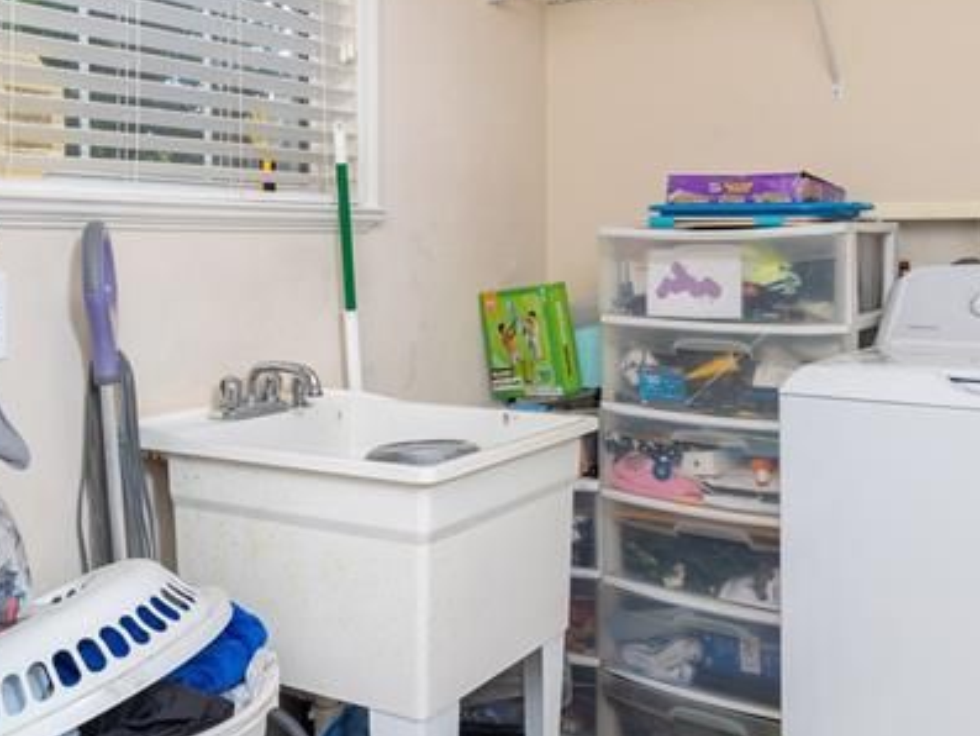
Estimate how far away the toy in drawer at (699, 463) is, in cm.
229.5
